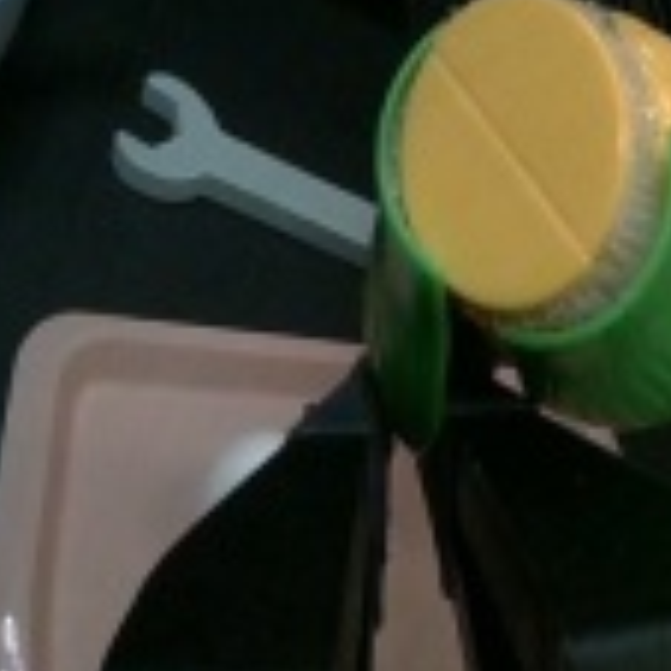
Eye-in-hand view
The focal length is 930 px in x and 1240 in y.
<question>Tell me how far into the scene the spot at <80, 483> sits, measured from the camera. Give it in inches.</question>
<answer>10.8 in</answer>
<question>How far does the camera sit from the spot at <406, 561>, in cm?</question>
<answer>30.0 cm</answer>
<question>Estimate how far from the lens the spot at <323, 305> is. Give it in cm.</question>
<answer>34.2 cm</answer>
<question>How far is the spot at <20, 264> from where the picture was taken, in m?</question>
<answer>0.304 m</answer>
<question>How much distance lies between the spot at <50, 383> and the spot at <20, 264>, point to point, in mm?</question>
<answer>42 mm</answer>
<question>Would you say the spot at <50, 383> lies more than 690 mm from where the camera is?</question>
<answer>no</answer>
